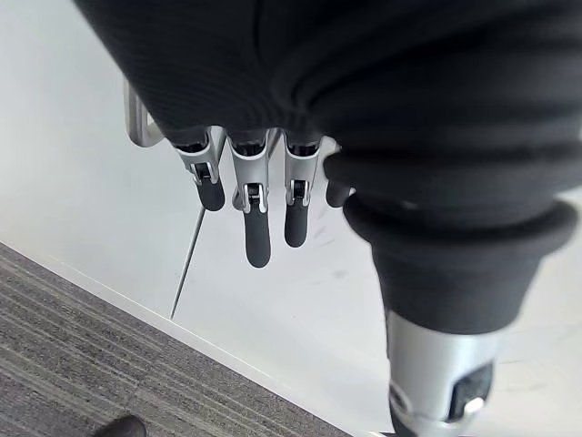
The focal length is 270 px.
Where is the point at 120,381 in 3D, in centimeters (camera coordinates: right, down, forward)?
(-30.7, 26.9, 47.0)

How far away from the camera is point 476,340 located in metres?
0.07

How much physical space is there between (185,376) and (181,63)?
1.902 feet

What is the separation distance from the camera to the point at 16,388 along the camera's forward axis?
0.41 m

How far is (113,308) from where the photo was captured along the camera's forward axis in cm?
51.0

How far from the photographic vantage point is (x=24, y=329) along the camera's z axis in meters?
0.45

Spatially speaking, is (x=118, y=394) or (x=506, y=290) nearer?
(x=506, y=290)

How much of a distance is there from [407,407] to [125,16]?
11.1 cm

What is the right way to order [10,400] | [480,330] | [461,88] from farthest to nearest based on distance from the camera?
[10,400] > [480,330] > [461,88]

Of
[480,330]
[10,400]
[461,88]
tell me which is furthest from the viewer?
[10,400]

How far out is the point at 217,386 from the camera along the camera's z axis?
522 millimetres

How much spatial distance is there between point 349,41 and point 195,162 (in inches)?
4.25

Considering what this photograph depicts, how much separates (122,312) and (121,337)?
4.4 centimetres

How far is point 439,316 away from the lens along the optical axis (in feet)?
0.21

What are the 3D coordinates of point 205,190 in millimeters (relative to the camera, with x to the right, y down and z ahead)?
(-54, -20, 160)

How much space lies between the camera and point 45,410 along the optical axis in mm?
415

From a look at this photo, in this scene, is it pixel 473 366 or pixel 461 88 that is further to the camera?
pixel 473 366

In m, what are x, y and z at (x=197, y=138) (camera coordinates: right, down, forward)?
(-0.042, -0.036, 0.114)

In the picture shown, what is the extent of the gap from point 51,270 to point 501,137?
66.1 cm

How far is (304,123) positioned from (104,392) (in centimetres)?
58.9

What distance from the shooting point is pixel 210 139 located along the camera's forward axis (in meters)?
0.13

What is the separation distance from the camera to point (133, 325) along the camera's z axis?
513mm

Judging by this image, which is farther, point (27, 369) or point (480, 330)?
point (27, 369)
